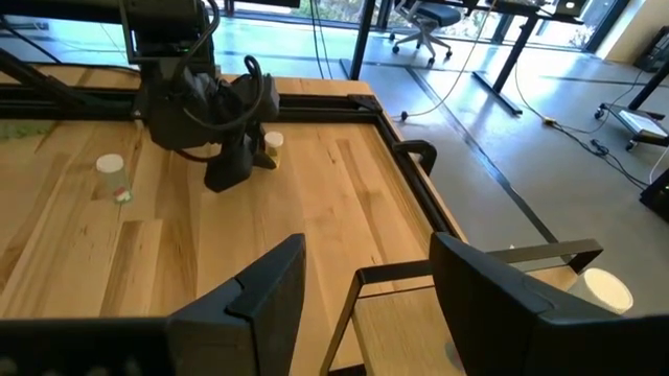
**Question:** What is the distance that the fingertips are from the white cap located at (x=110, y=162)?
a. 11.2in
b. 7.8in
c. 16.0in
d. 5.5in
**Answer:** c

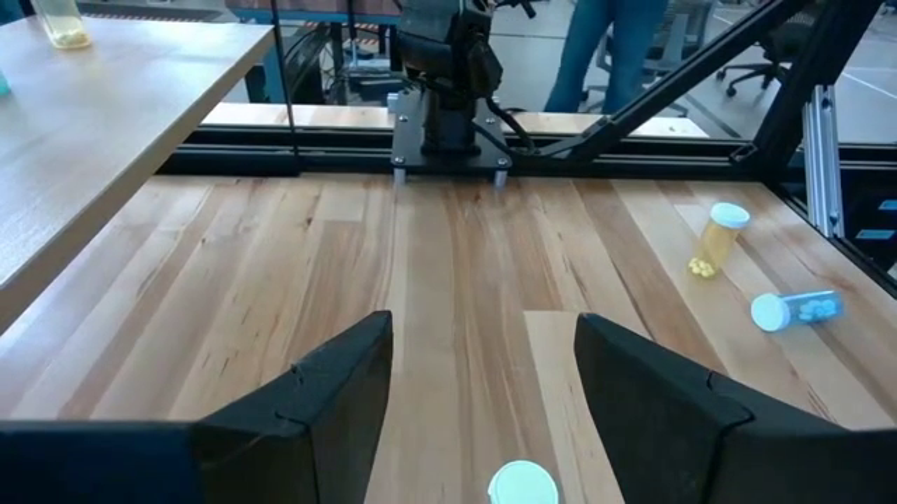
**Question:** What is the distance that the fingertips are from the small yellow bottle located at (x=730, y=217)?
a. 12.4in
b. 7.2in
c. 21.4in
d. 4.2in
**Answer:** a

